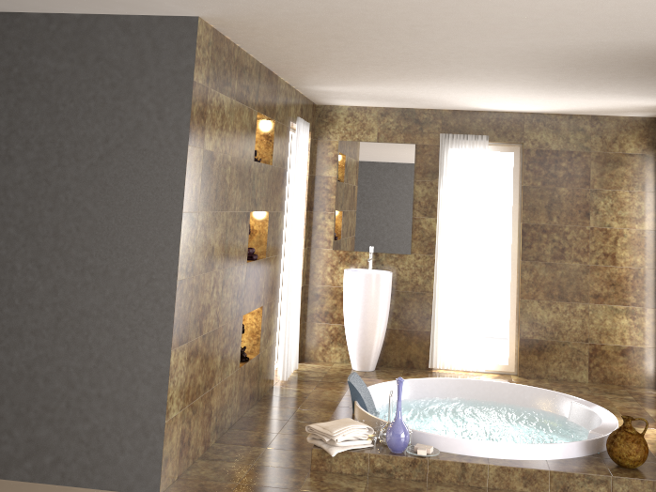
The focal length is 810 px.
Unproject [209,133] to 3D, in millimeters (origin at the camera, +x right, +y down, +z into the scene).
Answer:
(-694, -651, 4721)

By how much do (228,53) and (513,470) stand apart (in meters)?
2.93

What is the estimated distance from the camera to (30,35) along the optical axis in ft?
14.8

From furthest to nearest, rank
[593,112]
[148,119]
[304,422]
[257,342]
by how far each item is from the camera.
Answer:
1. [593,112]
2. [257,342]
3. [304,422]
4. [148,119]

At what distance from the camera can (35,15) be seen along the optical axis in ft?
14.7

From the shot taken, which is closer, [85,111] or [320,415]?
[85,111]

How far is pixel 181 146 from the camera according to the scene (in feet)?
14.4

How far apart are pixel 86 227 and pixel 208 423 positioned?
1.49 metres

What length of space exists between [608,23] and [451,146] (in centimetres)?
393

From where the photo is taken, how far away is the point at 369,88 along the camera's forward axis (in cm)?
678

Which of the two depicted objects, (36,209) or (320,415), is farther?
(320,415)

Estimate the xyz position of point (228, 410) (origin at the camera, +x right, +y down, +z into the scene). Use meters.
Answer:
(-0.65, 1.06, 5.70)

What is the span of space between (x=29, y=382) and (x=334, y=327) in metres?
3.97

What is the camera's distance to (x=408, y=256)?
8040mm

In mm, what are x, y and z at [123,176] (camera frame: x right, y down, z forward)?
(-1108, -382, 4446)

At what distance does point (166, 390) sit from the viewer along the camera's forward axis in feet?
14.6

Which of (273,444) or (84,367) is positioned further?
(273,444)

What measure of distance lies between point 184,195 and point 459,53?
6.37 ft

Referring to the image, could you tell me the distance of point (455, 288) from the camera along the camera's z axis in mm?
7953

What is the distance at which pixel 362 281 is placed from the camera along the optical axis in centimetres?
768

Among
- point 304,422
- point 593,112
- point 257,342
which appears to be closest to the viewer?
point 304,422

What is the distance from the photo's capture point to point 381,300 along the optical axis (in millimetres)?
7719

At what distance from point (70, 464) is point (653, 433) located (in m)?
4.03
